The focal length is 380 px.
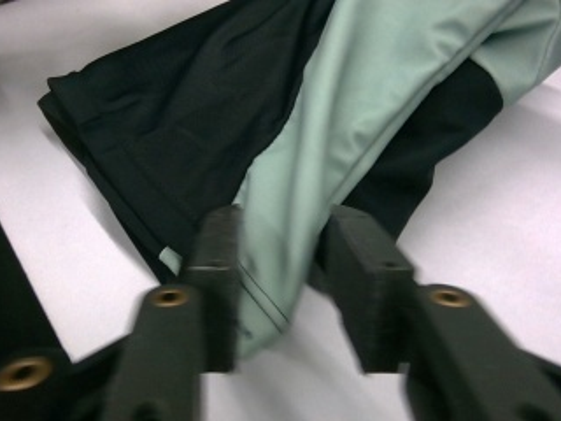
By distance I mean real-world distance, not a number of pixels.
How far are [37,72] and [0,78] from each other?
0.023 m

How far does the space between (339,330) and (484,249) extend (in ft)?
0.237

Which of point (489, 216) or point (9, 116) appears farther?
point (9, 116)

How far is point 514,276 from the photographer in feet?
0.516

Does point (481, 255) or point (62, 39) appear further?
point (62, 39)

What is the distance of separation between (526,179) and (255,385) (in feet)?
0.513

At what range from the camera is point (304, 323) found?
143mm

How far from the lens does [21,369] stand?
0.053 meters

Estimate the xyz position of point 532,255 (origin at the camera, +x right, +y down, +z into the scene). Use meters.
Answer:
(0.102, 0.018, 0.163)

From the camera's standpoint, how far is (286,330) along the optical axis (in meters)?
0.141

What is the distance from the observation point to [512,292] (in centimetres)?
15.3

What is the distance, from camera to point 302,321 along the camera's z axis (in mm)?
144

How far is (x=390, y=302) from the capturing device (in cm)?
7.1

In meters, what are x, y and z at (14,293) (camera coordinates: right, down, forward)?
(-0.171, 0.054, 0.231)

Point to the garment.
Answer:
(319, 132)

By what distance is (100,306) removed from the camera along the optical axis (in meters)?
0.144

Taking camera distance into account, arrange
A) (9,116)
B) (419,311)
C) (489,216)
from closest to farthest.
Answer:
1. (419,311)
2. (489,216)
3. (9,116)

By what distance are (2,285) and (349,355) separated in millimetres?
227
